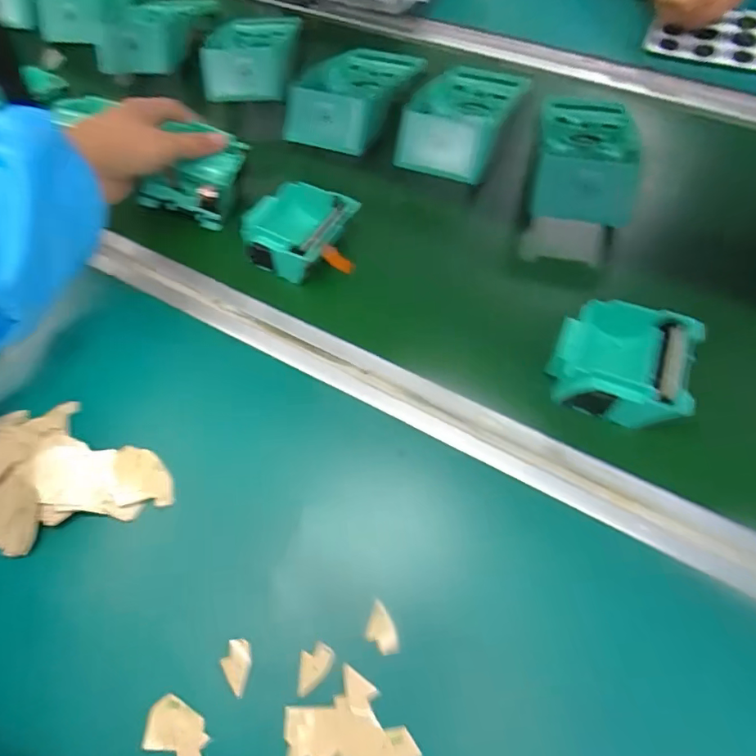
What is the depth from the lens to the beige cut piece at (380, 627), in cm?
28.1
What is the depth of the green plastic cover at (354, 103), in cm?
51.0
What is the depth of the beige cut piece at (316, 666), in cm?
27.4
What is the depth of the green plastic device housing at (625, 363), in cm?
34.1
